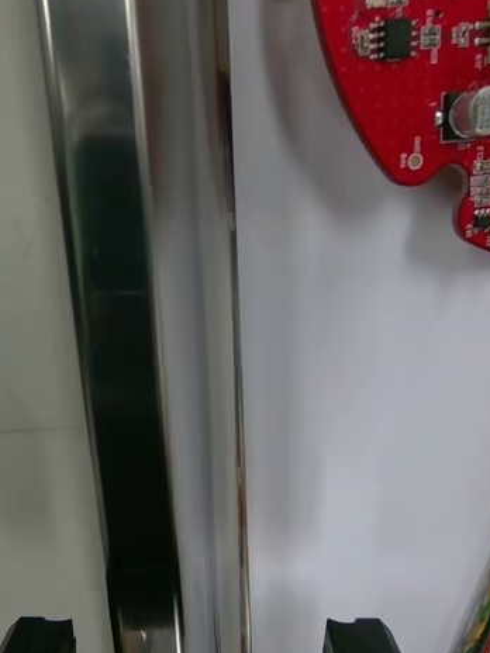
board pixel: (438, 58)
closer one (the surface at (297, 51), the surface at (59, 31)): surface at (59, 31)
